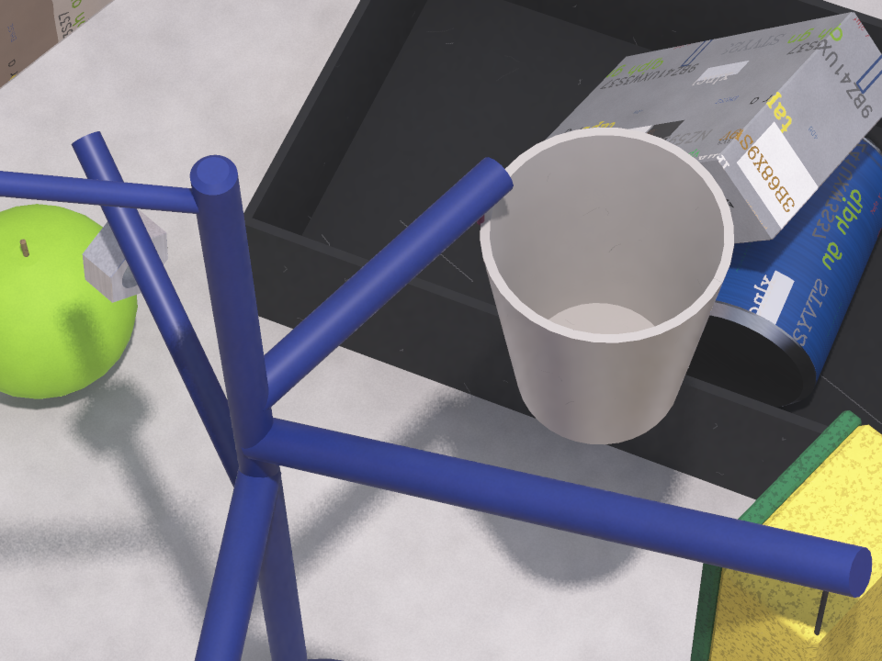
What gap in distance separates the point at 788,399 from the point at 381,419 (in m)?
0.173

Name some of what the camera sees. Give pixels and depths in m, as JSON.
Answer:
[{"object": "cup", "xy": [605, 271], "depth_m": 0.989}]

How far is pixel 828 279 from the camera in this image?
1226mm

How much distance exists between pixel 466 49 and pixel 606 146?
431 millimetres

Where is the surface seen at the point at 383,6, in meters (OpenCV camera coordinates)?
(-0.025, -0.143, 1.311)

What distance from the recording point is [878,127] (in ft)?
4.386

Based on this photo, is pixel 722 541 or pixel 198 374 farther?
pixel 198 374

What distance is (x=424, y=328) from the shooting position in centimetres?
124.3

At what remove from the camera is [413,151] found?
4.379 feet

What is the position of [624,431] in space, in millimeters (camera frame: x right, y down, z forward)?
(60, 33, 971)

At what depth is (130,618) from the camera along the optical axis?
1.226 meters

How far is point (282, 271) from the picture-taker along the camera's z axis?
125.3 cm

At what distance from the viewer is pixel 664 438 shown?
1236 millimetres

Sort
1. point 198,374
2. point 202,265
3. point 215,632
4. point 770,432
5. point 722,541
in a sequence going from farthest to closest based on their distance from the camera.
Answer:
1. point 202,265
2. point 770,432
3. point 198,374
4. point 215,632
5. point 722,541

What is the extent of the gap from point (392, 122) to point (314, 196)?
2.28 inches

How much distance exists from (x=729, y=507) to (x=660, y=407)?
0.943 feet

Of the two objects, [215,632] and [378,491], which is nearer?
[215,632]

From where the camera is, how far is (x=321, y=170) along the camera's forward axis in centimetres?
130.7
